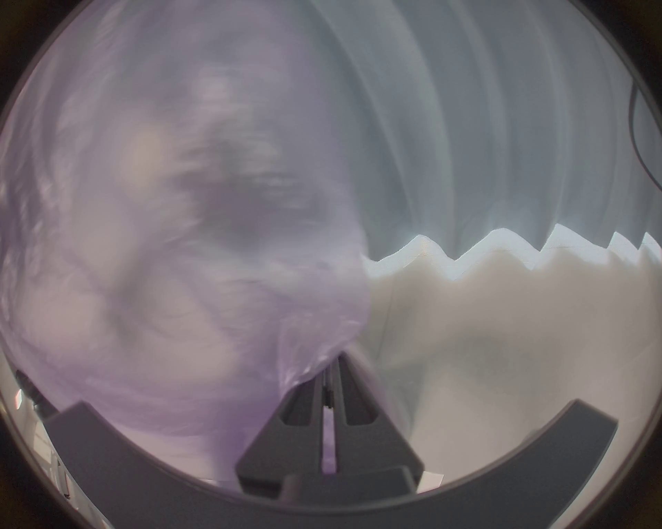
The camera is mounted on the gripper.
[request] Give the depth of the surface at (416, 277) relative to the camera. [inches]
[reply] 17.8
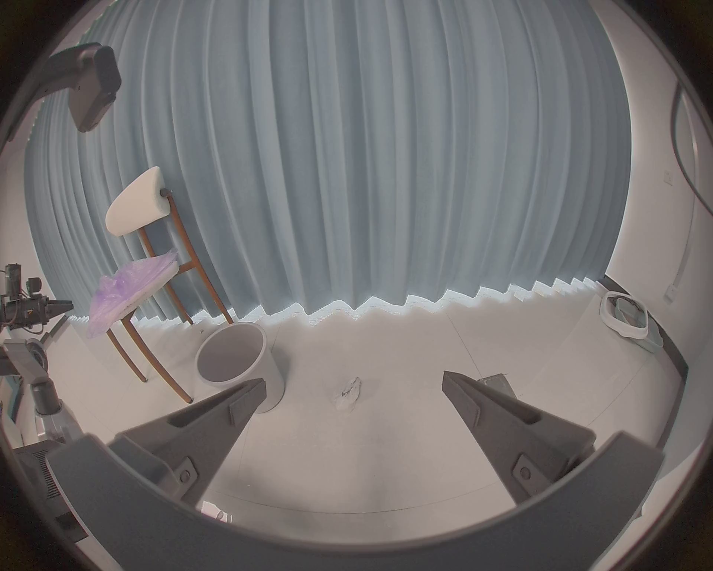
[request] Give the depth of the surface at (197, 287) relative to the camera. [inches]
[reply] 32.6
